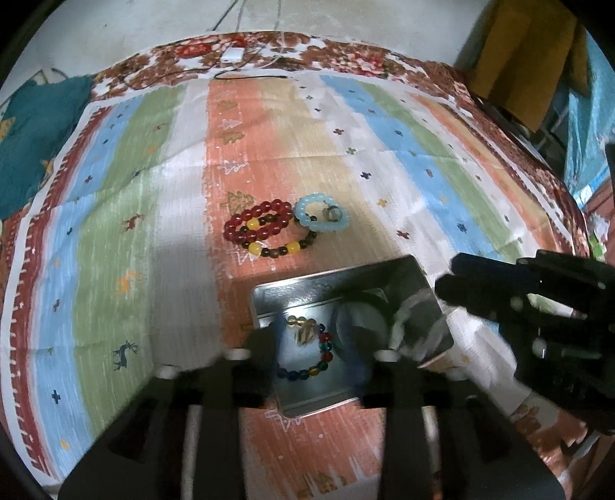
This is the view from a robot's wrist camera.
- camera depth of the striped cloth at (153,231) (cm): 22.8
- 3D distance between the striped cloth at (153,231) and the point at (126,244) (cm): 4.0
- sensor-to-point at (265,149) distance (cm): 33.0
